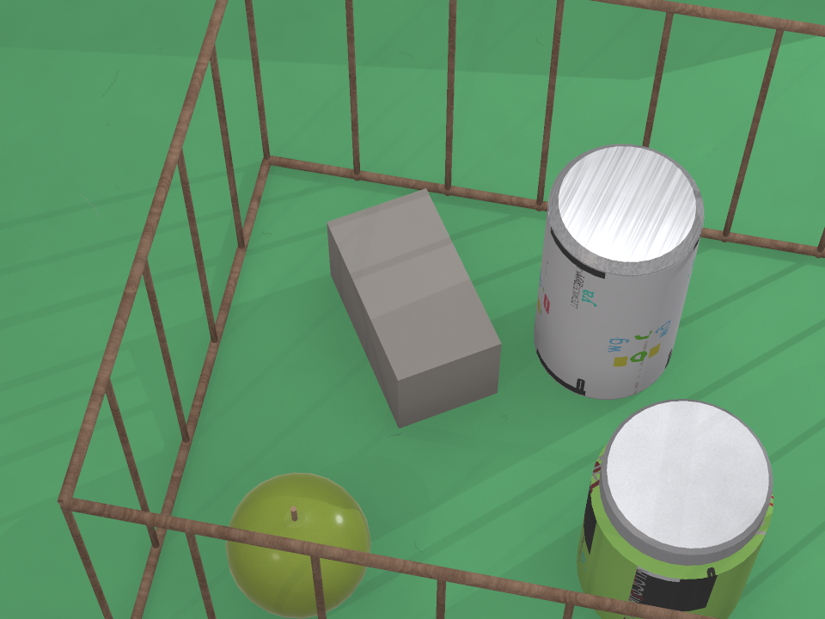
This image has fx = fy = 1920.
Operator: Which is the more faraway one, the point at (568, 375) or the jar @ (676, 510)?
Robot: the point at (568, 375)
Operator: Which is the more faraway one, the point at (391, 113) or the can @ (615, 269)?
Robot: the point at (391, 113)
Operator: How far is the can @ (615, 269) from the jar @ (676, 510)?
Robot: 10.4 centimeters
